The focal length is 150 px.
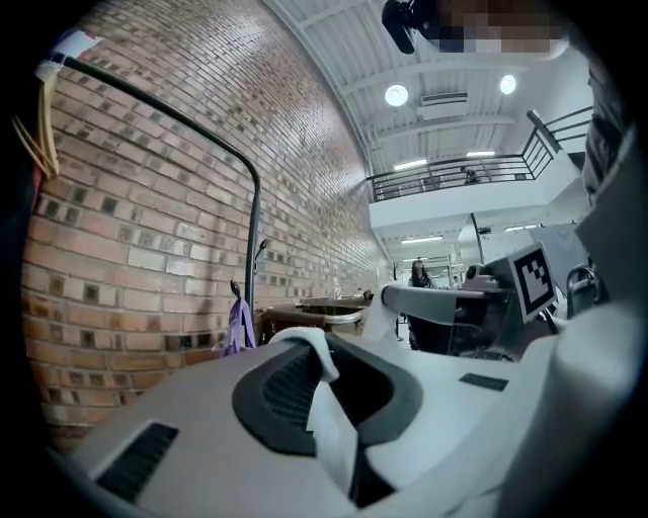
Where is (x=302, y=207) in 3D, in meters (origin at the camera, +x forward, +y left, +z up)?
(1.029, 0.146, 0.334)

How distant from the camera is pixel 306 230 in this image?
1.049 meters

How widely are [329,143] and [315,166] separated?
759 millimetres

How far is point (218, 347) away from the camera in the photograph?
1.462 feet

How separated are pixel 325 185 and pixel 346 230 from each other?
60.0cm

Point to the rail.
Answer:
[162,108]

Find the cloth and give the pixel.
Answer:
(330, 409)

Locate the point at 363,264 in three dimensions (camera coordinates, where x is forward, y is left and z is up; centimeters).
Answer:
(238.6, -65.2, -14.1)

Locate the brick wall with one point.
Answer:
[133,254]

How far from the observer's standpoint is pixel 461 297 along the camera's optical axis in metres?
0.109

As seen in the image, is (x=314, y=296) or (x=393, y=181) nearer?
(x=314, y=296)

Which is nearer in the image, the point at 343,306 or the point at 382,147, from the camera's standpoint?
the point at 343,306

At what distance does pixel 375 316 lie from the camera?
16.0 cm

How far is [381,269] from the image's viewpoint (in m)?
3.963

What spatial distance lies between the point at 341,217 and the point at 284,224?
0.992 meters

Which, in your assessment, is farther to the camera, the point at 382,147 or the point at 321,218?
the point at 382,147

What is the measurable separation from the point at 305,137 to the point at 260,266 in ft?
3.994

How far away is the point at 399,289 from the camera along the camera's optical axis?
0.493 feet

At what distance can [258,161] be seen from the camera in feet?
2.316

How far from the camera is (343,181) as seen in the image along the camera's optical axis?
1.935 metres
